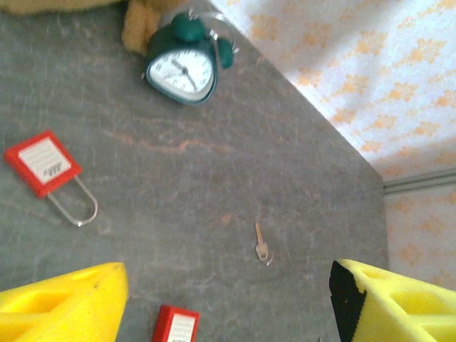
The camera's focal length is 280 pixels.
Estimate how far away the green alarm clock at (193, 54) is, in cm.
31.5
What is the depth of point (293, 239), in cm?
46.8
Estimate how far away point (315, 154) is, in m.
0.587
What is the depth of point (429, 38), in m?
0.461
